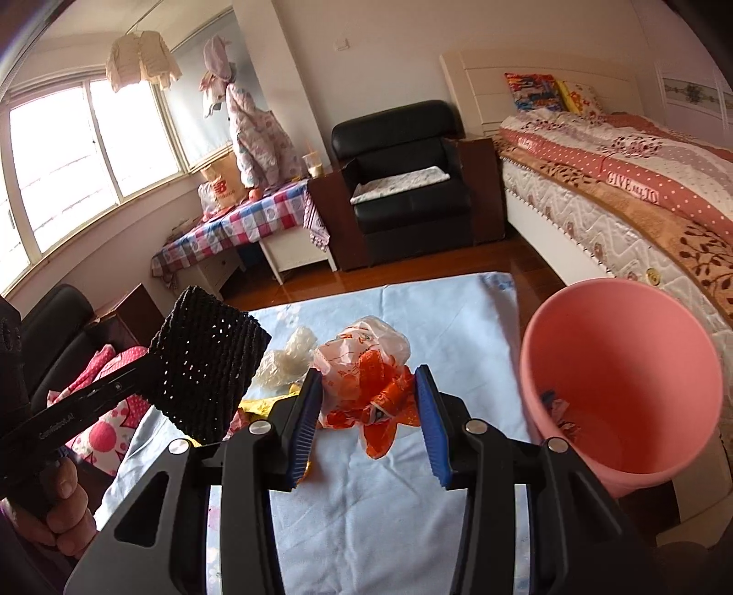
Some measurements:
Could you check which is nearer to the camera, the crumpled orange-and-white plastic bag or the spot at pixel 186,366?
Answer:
the crumpled orange-and-white plastic bag
